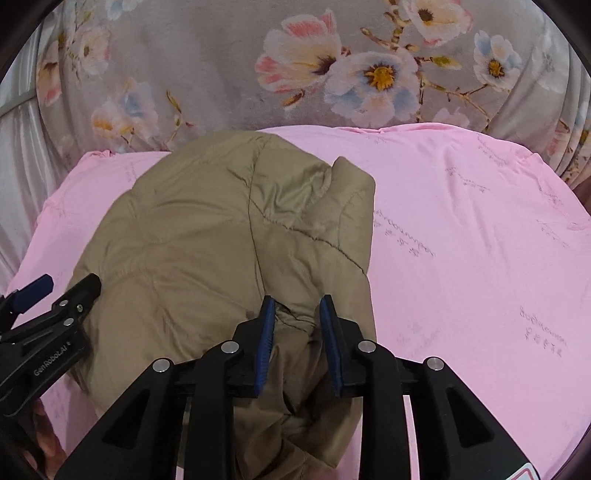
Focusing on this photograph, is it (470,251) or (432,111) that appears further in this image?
(432,111)

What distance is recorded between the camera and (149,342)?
9.7 centimetres

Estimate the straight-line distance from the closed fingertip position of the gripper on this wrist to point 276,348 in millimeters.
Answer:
30

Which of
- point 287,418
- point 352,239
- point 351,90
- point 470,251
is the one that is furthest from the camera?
point 351,90

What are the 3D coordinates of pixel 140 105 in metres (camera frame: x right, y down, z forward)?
(-0.387, -0.353, 0.387)

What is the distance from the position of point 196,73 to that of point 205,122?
0.418ft

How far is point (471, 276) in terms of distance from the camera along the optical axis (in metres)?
0.183

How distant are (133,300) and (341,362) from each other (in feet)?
0.399

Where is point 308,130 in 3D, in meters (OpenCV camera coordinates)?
(0.025, -0.243, 0.430)

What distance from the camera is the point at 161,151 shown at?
507 millimetres

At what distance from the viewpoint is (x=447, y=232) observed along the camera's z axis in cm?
22.9

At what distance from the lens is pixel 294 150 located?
196mm

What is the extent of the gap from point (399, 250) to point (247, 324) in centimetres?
18.3

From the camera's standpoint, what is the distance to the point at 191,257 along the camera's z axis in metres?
0.133

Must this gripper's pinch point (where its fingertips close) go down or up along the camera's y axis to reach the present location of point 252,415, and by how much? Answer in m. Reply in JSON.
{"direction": "down", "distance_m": 0.041}

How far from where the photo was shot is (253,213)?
0.158 m

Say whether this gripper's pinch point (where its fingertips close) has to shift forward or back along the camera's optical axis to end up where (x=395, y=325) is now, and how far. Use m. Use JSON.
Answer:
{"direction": "forward", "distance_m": 0.036}

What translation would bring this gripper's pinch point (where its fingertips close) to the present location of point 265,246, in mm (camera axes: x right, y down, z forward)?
(-21, -37, 12)

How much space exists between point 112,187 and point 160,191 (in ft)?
1.160

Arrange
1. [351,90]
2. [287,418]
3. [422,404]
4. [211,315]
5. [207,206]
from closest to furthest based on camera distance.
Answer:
1. [422,404]
2. [287,418]
3. [211,315]
4. [207,206]
5. [351,90]

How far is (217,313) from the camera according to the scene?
0.114 meters

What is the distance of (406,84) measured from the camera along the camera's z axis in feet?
1.167

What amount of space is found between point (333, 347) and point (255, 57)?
0.493m

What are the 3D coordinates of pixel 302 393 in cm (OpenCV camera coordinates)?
(0.3, 7.1, 9.6)

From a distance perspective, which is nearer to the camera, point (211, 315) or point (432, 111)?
point (211, 315)

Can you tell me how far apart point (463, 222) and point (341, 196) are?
20.3 cm

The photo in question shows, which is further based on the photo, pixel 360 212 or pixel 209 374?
pixel 360 212
